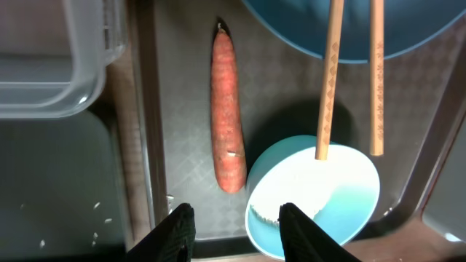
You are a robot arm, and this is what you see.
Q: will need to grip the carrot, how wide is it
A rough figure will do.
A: 0.02 metres
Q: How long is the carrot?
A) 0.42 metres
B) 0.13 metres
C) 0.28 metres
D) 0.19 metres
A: B
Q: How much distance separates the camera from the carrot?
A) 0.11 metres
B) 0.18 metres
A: B
